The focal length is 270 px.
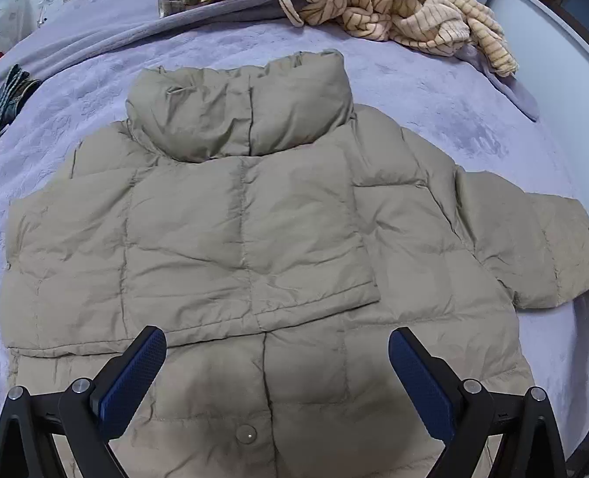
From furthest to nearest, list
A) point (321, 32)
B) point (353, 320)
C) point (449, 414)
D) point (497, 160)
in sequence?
1. point (321, 32)
2. point (497, 160)
3. point (353, 320)
4. point (449, 414)

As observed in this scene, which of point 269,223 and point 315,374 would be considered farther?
point 269,223

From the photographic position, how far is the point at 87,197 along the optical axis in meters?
0.175

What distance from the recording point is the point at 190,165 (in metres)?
0.212

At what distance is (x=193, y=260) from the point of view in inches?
6.74

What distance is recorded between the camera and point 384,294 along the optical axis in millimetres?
189

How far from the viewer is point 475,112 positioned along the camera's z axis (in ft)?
1.068

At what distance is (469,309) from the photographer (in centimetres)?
18.0

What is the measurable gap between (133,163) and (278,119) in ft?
0.445

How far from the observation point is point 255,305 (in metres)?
0.171

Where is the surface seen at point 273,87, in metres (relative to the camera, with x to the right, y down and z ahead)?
(-0.017, -0.140, 0.219)

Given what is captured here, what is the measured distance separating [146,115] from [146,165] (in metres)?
0.048

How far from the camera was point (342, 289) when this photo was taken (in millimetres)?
179

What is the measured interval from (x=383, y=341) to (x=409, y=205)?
0.385 ft

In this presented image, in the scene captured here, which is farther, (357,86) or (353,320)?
(357,86)

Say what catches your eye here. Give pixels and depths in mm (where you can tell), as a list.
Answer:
- lilac bed cover [55,137]
- snap button [246,434]: 141 mm
- beige puffer jacket [248,232]: 188 mm

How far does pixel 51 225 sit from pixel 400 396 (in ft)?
1.031

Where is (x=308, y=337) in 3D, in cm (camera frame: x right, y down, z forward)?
(1.0, 6.6, 17.1)
